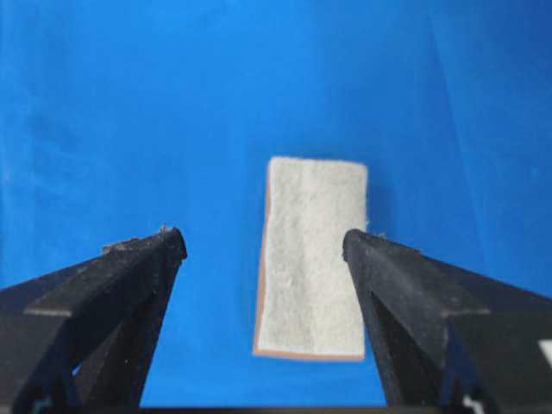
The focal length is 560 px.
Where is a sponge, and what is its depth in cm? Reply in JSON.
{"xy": [309, 316], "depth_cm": 29.7}
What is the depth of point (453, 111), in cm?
36.2
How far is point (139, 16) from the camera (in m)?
0.370
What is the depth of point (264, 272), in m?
0.307
